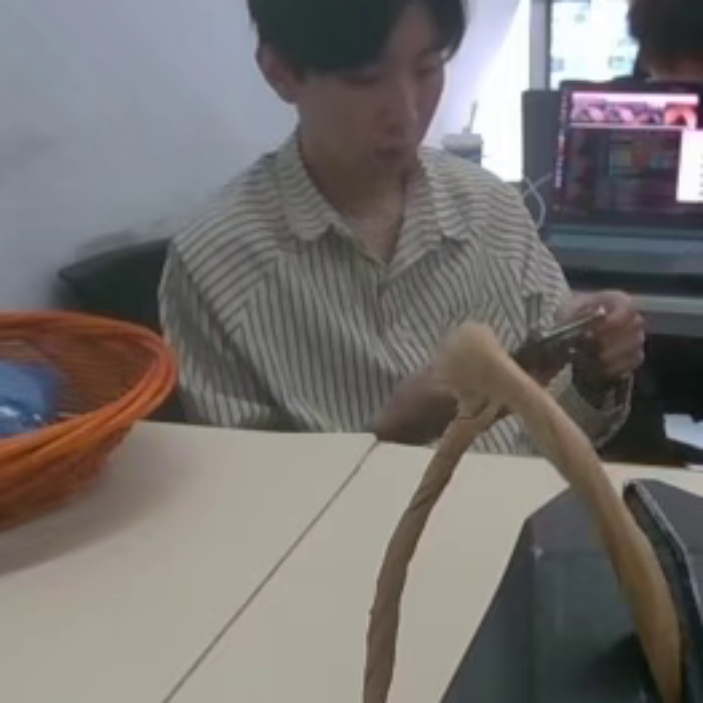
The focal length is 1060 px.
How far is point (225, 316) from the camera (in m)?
0.92
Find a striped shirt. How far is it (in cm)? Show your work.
Location: (298, 332)
Opposite edges: (268, 152), (398, 382)
Size in the image = √((398 - 268)² + (382 - 152)²) = 264 px
Real size ≈ 24.1 cm
Distance from the camera = focal length × real size / size in the image = 1060 × 24.1 / 264 = 96.8 cm
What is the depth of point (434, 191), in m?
1.00
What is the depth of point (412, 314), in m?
0.98
